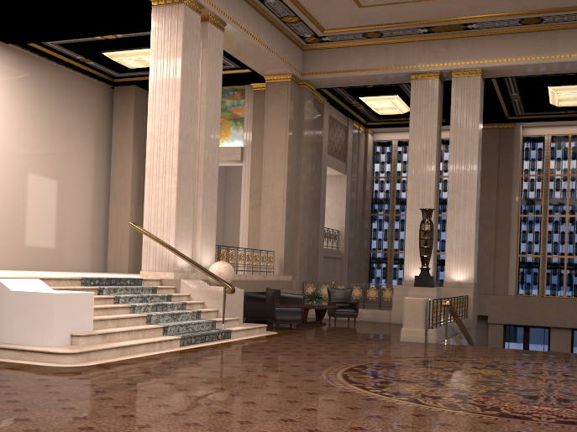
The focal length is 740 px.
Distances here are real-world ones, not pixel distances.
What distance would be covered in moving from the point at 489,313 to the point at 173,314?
1493 centimetres

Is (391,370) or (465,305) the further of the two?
(465,305)

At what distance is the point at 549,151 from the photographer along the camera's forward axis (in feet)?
81.6

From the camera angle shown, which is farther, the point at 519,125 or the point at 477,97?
the point at 519,125

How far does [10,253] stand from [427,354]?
36.2ft

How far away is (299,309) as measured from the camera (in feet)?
49.0

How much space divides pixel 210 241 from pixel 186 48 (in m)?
3.86

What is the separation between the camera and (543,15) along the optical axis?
17301mm

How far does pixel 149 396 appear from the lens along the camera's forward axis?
6.58 metres

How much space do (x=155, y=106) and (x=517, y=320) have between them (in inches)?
581

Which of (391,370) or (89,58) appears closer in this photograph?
(391,370)

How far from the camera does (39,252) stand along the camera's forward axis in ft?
61.4

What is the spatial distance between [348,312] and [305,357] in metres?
7.78

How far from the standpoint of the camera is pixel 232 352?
34.1 feet

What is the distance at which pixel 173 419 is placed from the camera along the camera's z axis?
5.59 metres

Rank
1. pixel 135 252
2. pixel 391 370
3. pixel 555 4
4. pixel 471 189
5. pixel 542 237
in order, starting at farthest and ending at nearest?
pixel 542 237 → pixel 135 252 → pixel 471 189 → pixel 555 4 → pixel 391 370

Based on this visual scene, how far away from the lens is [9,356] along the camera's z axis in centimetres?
873

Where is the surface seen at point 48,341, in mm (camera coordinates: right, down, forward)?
(-2933, 1536, 8880)

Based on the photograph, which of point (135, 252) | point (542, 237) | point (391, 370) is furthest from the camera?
point (542, 237)

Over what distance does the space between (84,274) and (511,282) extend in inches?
583

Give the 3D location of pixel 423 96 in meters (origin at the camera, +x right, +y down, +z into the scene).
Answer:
(3.41, -2.99, 19.03)

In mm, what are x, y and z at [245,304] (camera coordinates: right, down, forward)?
(-944, 1944, 16200)

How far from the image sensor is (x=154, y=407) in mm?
6068
